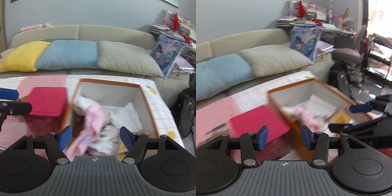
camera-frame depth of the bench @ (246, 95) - 22 in
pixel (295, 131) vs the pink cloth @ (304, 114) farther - the pink cloth @ (304, 114)
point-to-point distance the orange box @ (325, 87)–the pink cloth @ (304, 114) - 6 in
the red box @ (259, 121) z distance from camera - 11 in
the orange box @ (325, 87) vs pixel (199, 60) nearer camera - the orange box @ (325, 87)
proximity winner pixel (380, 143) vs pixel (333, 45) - pixel (380, 143)
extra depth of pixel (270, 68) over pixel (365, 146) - 24 in
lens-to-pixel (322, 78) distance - 42 in
